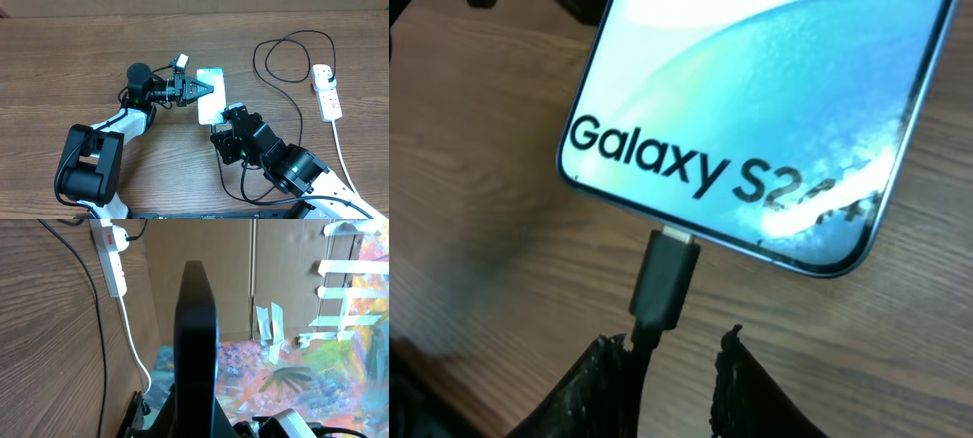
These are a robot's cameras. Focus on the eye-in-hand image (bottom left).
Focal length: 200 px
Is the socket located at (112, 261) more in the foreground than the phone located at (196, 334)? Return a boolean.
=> False
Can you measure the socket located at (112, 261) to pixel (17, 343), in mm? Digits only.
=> 270
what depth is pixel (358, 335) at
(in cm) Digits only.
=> 99.1
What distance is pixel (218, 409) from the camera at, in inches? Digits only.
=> 2.8
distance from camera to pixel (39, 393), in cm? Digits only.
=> 25.2
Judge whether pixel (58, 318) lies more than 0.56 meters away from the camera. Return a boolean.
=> False
